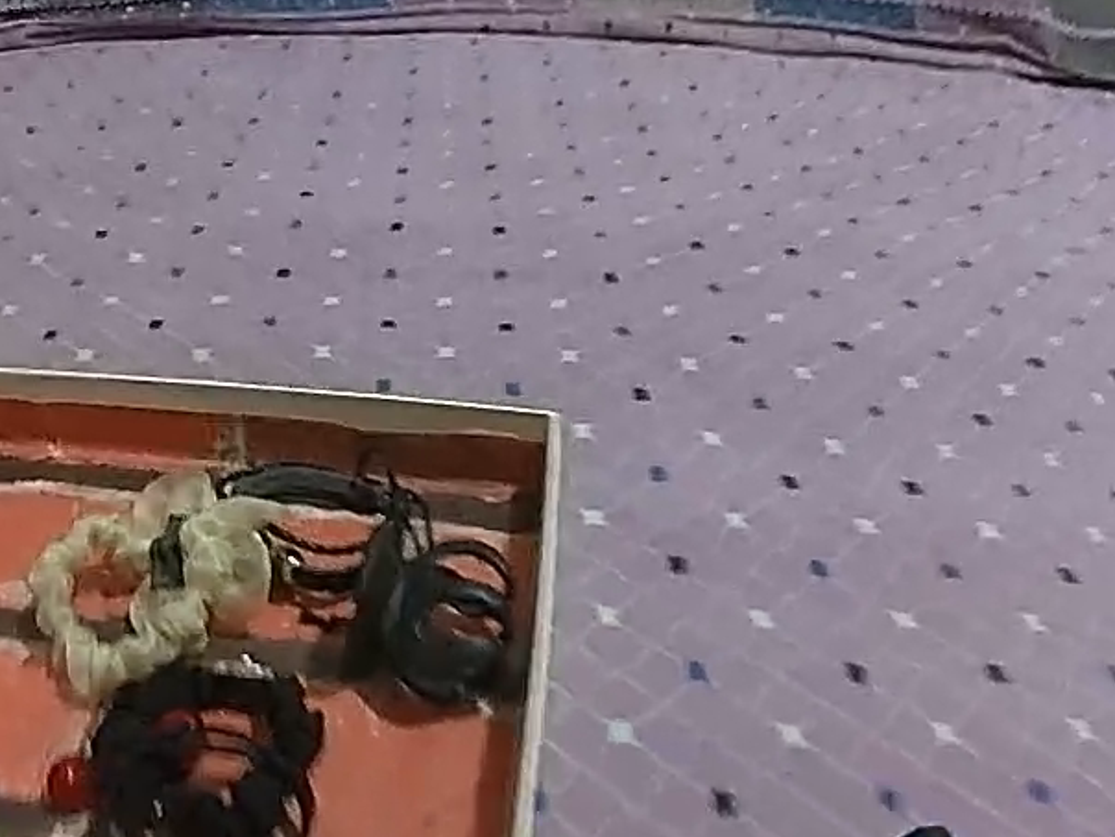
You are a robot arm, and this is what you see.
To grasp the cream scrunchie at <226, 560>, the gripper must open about 3.3 in.
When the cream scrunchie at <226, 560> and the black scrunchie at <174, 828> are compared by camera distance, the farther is the cream scrunchie.
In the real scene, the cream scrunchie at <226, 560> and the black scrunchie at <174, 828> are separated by 3.4 in, point to point.
